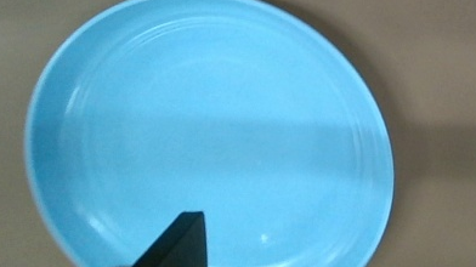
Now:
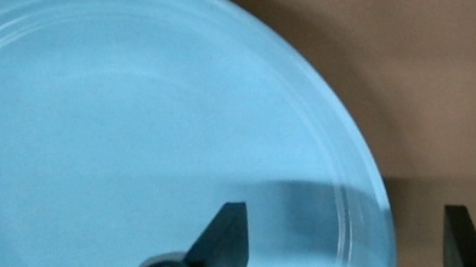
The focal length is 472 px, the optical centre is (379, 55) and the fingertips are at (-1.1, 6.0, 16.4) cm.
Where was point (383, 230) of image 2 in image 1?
[385, 158]
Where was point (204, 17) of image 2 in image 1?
[274, 25]
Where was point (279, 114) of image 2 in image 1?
[318, 85]
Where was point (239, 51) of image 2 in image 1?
[294, 46]
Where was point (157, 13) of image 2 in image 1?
[241, 23]
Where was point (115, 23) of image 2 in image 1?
[215, 29]
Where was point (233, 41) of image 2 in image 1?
[291, 40]
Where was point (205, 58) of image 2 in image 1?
[272, 51]
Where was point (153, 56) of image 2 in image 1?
[238, 49]
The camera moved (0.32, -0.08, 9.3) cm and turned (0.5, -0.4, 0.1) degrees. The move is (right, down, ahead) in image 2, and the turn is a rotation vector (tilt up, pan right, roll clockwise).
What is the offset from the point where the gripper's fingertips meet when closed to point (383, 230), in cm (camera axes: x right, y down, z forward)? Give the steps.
In image 1: (385, 158)
Lens distortion: small
Without the rotation = (385, 158) rotated by (-0.5, 0.4, -0.1) degrees = (388, 162)
Disparity in y = 162 - 230 = -68 px
Pixels from centre = 162 - 55 = 107 px
Depth = (focal length × move down - pixels from centre × move ahead) / disparity = (472 × (-0.08) - 107 × 9.3) / (-68) = (-37.76 - 995.1) / (-68) = -1032.86 / (-68) = 15.2 cm
Right of the camera = (x - centre x) × depth / focal length = (383 - 379) × 15.2 / 472 = 0.1 cm
Down from the camera = (y - centre y) × depth / focal length = (230 - 55) × 15.2 / 472 = 5.6 cm
From the fingertips = (right, down, depth) - fingertips = (0.1, 5.6, 15.2) - (-1.1, 6.0, 16.4) = (1.2, -0.4, -1.2) cm
Between the fingers? yes
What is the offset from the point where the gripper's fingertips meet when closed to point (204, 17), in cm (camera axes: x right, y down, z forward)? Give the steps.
In image 1: (274, 25)
Lens distortion: small
Without the rotation = (274, 25) rotated by (-0.5, 0.4, -0.1) degrees = (277, 29)
Disparity in x = 277 - 204 = 73 px
Pixels from centre = 277 - 379 = -102 px
Depth = (focal length × move right - pixels from centre × move ahead) / disparity = (472 × 0.32 - (-102) × 9.3) / 73 = (151.04 - (-948.6)) / 73 = 1099.64 / 73 = 15.1 cm
Right of the camera = (x - centre x) × depth / focal length = (204 - 379) × 15.1 / 472 = -5.6 cm
Down from the camera = (y - centre y) × depth / focal length = (17 - 55) × 15.1 / 472 = -1.2 cm
From the fingertips = (right, down, depth) - fingertips = (-5.6, -1.2, 15.1) - (-1.1, 6.0, 16.4) = (-4.5, -7.2, -1.3) cm
Between the fingers? no
